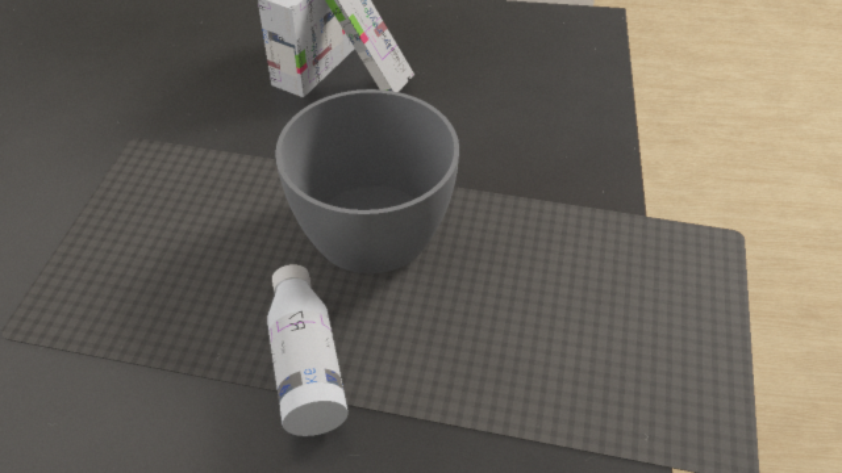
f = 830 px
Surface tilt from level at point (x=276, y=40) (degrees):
90 deg
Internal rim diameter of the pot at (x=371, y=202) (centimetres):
14.1 cm
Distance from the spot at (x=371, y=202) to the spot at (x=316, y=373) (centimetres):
21.6 cm
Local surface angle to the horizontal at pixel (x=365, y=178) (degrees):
68 deg
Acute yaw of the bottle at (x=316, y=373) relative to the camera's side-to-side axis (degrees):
76 deg
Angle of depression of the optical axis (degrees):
49 deg
